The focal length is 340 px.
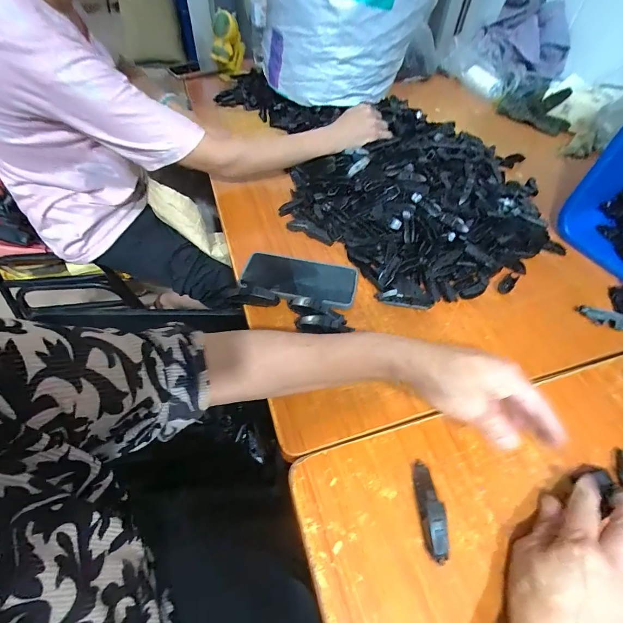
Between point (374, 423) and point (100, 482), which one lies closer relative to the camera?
point (100, 482)

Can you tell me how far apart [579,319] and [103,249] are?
892 millimetres

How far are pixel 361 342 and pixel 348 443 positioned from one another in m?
0.121

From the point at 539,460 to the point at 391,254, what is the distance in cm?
31.5

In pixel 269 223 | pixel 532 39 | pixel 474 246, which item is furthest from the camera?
pixel 532 39

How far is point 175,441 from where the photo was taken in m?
0.746

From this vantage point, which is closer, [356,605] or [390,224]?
[356,605]

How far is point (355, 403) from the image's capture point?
1.273 ft

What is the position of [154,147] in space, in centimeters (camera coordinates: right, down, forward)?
(-24.8, -26.0, 53.9)

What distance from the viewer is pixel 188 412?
1.009 feet

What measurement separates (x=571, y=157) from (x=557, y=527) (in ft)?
2.822

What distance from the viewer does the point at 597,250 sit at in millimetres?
572

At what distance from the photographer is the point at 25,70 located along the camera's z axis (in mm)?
433

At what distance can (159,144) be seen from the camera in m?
0.538

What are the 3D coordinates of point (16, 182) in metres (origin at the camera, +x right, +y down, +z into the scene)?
(-0.560, -0.246, 0.645)

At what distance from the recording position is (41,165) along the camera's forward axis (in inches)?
24.24

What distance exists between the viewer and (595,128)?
2.911ft

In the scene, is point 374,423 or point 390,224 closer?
point 374,423

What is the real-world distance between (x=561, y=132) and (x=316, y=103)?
0.646 meters

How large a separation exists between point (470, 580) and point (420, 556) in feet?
0.144

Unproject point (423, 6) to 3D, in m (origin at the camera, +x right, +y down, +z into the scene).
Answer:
(0.227, -0.619, 0.690)

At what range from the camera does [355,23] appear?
2.121 feet

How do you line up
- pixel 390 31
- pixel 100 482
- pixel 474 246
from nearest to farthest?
1. pixel 100 482
2. pixel 474 246
3. pixel 390 31
